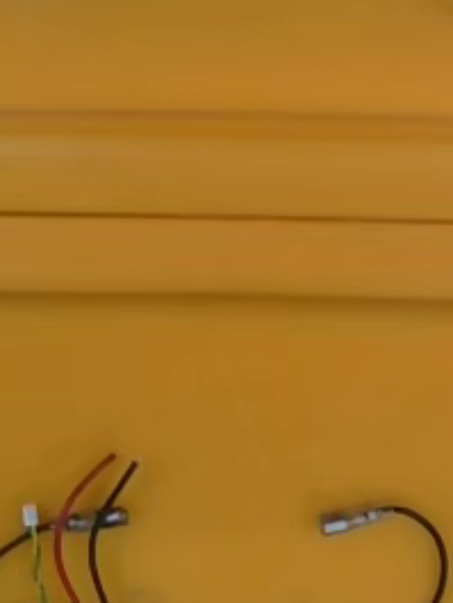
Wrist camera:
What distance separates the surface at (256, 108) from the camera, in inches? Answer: 9.2 in, roughly.
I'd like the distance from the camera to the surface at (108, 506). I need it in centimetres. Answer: Roughly 25.3 cm.
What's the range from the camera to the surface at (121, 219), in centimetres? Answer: 17.8 cm from the camera.
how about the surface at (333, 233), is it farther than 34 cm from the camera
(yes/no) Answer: No.
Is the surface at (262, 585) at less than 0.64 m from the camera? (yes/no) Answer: Yes.
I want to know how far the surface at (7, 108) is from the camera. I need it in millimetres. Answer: The depth is 237 mm.
